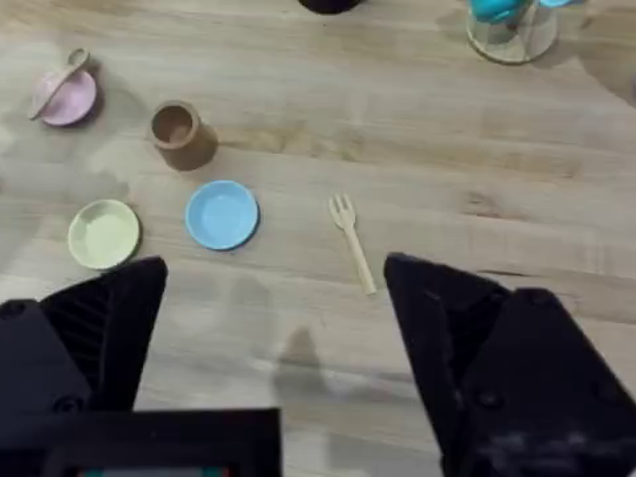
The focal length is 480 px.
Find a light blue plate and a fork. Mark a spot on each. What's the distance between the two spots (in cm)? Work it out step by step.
Light blue plate: at (221, 210), depth ~ 53.2 cm
Fork: at (342, 211), depth ~ 52.0 cm
Offset across the image ~ 13.0 cm
Depth offset = 53.2 - 52.0 = 1.2 cm
Total distance = sqrt(offset across the image**2 + depth offset**2) = sqrt(13.0**2 + 1.2**2) = 13.1 cm
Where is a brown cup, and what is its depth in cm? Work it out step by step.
Pixel: (183, 139)
Edges: (158, 108), (204, 163)
Apparent size = sqrt((204 - 158)**2 + (163 - 108)**2) = 72 px
True size ~ 7.6 cm
Depth = focal length * true size / apparent size = 480 * 7.6 / 72 = 50.7 cm
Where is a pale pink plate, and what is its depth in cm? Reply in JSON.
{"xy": [74, 98], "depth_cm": 59.3}
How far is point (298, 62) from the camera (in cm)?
58.1
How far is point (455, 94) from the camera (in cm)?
54.9
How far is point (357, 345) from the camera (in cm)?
48.3
